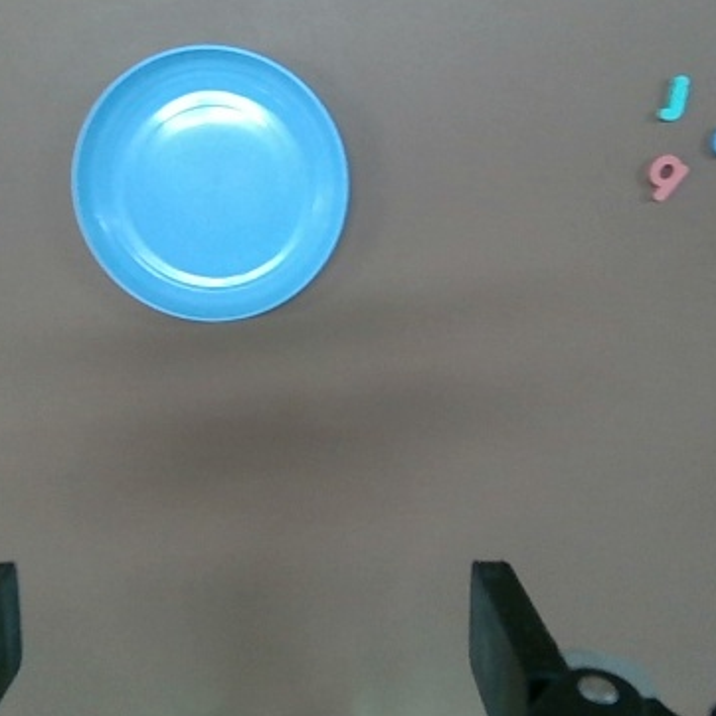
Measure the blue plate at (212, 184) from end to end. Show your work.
Physical span ≈ 19.8 cm
Opposite edges: (72, 183), (347, 183)
Span in pixels = 347 - 72 = 275 px
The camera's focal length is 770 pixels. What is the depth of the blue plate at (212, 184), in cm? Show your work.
Depth = focal length × physical span / span in pixels = 770 × 19.8 / 275 = 55.4 cm
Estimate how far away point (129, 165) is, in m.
0.56
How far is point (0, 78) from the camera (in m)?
0.56
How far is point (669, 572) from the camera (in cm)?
63.9
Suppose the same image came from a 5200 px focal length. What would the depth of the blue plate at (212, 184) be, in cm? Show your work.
Depth = focal length × physical span / span in pixels = 5200 × 19.8 / 275 = 374.4 cm
